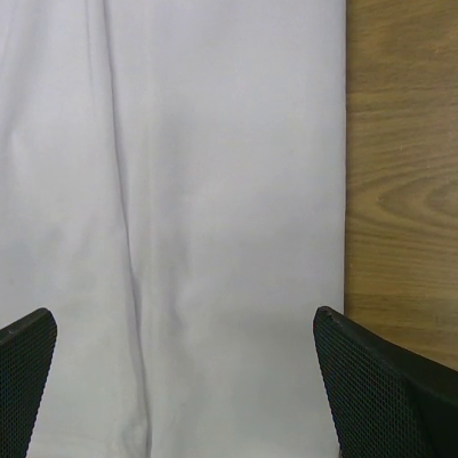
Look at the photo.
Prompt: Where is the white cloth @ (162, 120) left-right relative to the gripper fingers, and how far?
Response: 1.3 centimeters left

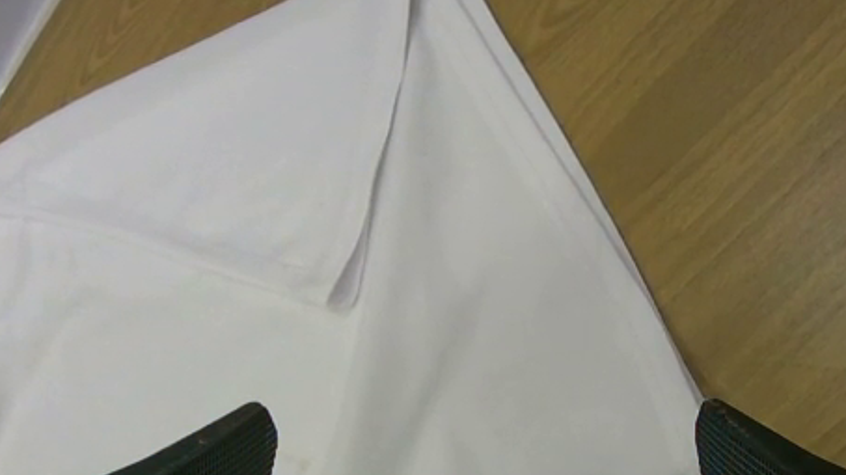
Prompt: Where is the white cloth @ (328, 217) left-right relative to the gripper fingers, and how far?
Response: 8.2 centimeters left

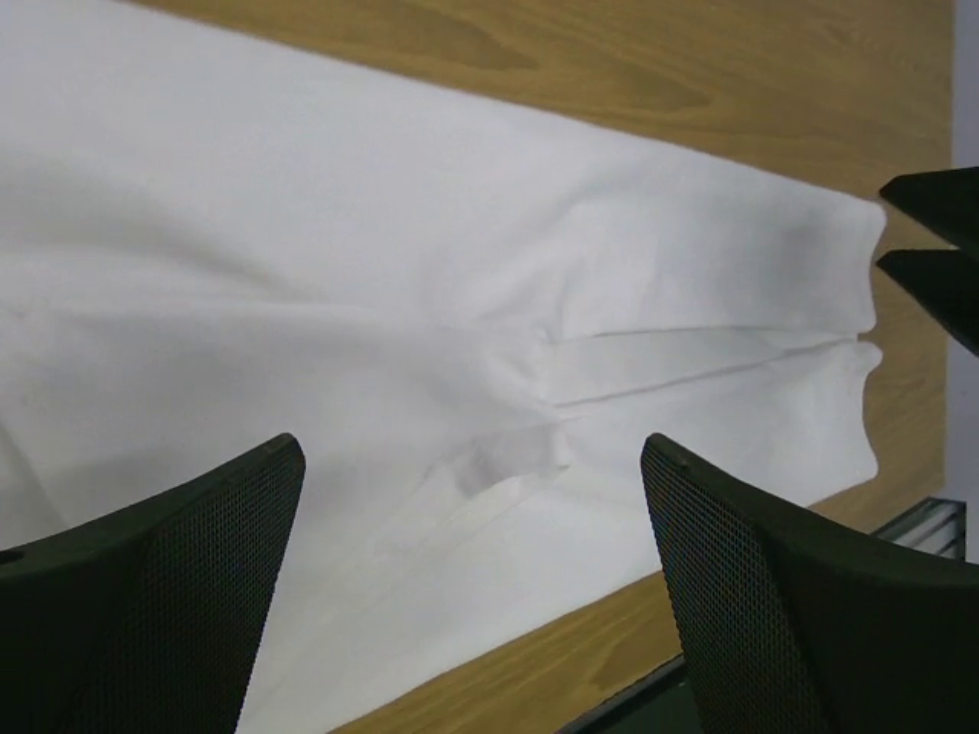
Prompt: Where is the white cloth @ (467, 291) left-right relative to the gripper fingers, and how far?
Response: 0.4 centimeters left

